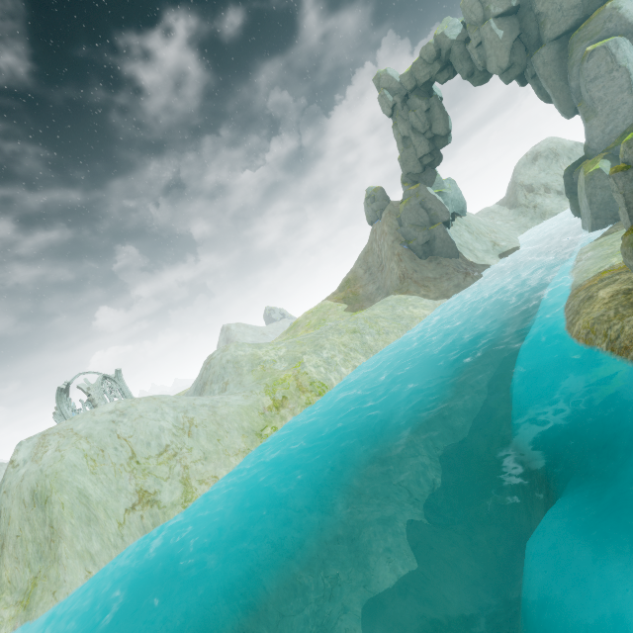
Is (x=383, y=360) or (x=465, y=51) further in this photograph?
(x=465, y=51)

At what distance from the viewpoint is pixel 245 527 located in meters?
18.2

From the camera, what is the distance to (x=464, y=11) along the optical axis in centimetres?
3322

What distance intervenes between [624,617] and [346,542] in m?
13.0

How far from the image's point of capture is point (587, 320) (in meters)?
13.0

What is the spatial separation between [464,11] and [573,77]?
13260 millimetres

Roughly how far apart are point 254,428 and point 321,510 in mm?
8407

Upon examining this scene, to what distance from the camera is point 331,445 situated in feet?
74.7

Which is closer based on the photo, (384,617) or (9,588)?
(384,617)

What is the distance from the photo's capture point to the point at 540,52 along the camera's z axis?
3120 centimetres

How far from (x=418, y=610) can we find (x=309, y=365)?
60.8ft

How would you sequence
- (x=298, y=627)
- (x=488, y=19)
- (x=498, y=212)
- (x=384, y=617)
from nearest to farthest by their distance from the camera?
(x=384, y=617), (x=298, y=627), (x=488, y=19), (x=498, y=212)

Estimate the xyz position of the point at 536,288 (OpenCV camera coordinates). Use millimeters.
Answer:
(25444, -3259, 36594)

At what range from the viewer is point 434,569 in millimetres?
15500

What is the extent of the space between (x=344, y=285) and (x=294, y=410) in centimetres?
2960

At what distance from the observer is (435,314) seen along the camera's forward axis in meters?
34.0

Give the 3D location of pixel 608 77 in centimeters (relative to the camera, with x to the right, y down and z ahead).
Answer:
(2500, -2044, 2708)

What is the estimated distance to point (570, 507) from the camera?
938cm

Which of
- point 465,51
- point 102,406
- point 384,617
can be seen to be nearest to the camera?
point 384,617

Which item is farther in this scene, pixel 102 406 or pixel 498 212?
pixel 498 212

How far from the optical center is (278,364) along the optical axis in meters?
31.5

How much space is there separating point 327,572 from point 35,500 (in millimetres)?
17796

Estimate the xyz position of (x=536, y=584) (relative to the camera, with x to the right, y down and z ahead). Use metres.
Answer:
(6.01, 7.31, 8.65)
